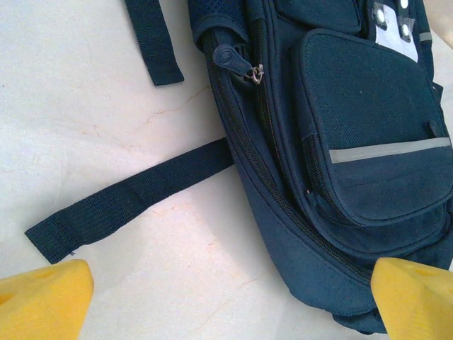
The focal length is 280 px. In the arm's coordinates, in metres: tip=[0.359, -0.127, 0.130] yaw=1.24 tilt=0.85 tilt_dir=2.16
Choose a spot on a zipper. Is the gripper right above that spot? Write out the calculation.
Zipper: pixel (222, 91)
Going straight down, the gripper lands at: (136, 249)
Gap right in the picture ≈ 0.038 m
Gap up in the picture ≈ 0.103 m
Picture right, in the arm's axes = (cos(yaw), sin(yaw)) = (cos(1.24), sin(1.24)) = (0.325, 0.946)
Picture up, in the arm's axes = (-sin(yaw), cos(yaw)) = (-0.946, 0.325)
Move = gap right × picture right + gap up × picture up = 0.038 × (0.325, 0.946) + 0.103 × (-0.946, 0.325) = (-0.085, 0.069) m
Target = tip + move = (0.359, -0.127) + (-0.085, 0.069) = (0.274, -0.058) m
Distance to move = √((-0.085)² + 0.069²) = 0.109 m
Lined up (within 0.02 m)? 0.109 ≥ 0.02, so no
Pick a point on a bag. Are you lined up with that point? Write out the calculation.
Bag: pixel (328, 95)
Going straight down, the gripper lands at: (136, 249)
Gap right in the picture ≈ 0.110 m
Gap up in the picture ≈ 0.107 m
Picture right, in the arm's axes = (cos(yaw), sin(yaw)) = (cos(1.24), sin(1.24)) = (0.325, 0.946)
Picture up, in the arm's axes = (-sin(yaw), cos(yaw)) = (-0.946, 0.325)
Move = gap right × picture right + gap up × picture up = 0.110 × (0.325, 0.946) + 0.107 × (-0.946, 0.325) = (-0.065, 0.139) m
Target = tip + move = (0.359, -0.127) + (-0.065, 0.139) = (0.294, 0.012) m
Distance to move = √((-0.065)² + 0.139²) = 0.153 m
Lined up (within 0.02 m)? 0.153 ≥ 0.02, so no
